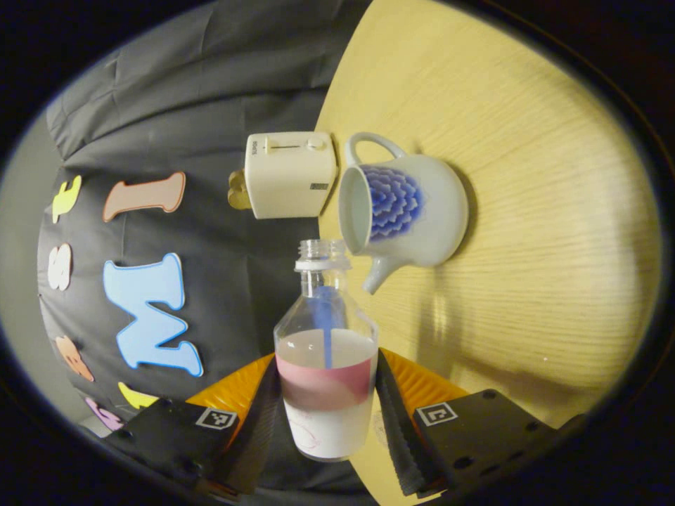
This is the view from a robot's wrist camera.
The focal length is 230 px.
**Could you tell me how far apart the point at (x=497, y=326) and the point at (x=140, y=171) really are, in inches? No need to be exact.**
36

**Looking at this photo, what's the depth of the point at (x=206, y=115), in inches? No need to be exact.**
22

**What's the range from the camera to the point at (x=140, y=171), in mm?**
480

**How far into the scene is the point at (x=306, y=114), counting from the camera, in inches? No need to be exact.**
24

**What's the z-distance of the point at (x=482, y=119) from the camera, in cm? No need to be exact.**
10

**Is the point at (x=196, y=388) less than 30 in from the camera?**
yes

